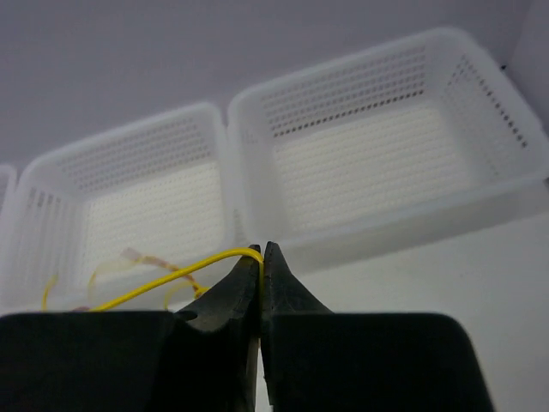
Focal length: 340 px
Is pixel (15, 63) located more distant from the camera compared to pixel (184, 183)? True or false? false
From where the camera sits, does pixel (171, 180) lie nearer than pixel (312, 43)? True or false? false
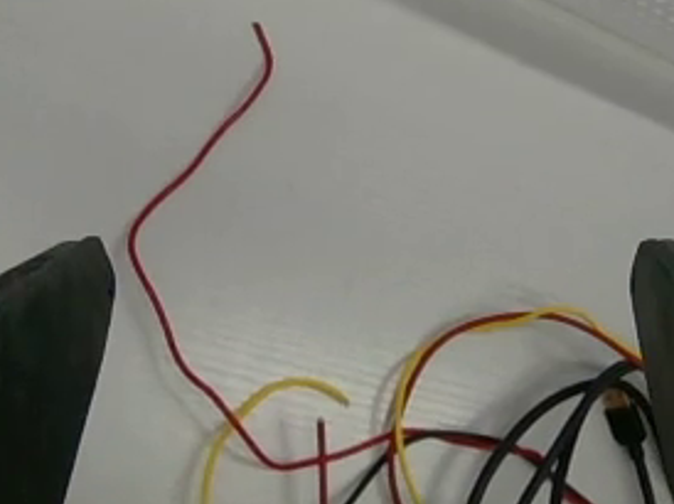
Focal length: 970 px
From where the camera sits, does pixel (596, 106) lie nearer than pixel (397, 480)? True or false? false
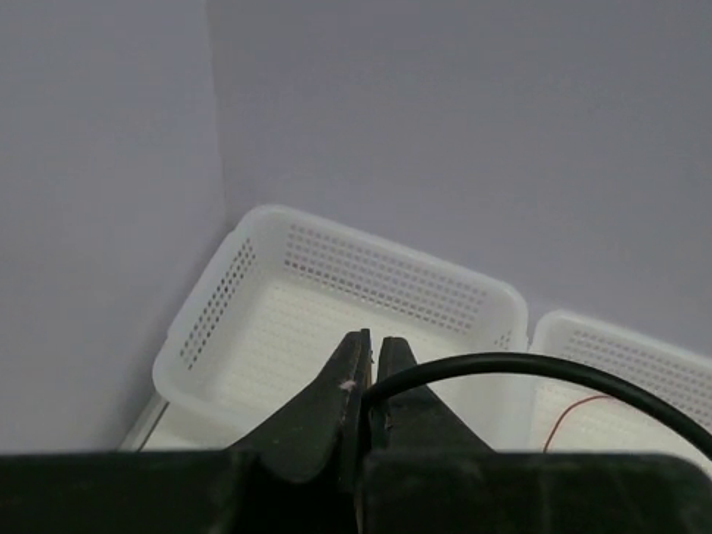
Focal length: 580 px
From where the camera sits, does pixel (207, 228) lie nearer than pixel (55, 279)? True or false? false
